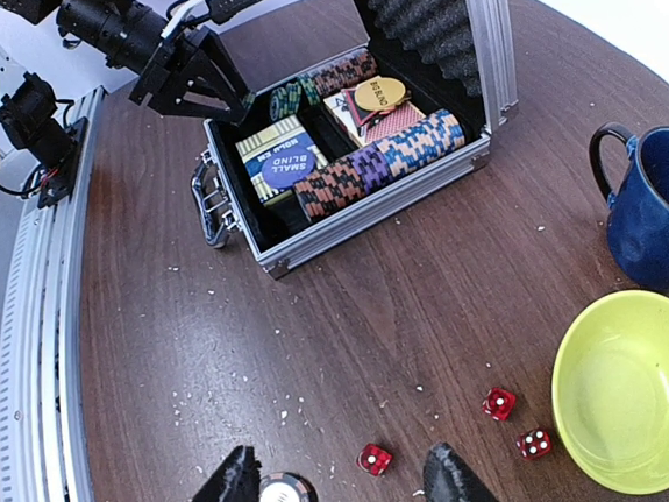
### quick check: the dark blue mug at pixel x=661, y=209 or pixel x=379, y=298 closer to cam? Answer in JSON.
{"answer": "dark blue mug at pixel x=661, y=209"}

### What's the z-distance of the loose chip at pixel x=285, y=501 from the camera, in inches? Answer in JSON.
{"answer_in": 8.3}

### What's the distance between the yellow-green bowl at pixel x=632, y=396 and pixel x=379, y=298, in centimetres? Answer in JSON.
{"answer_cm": 18.7}

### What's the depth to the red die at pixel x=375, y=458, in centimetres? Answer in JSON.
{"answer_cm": 20.8}

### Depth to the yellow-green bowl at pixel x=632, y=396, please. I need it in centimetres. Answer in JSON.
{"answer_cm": 18.6}

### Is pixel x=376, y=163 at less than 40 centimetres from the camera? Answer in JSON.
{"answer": true}

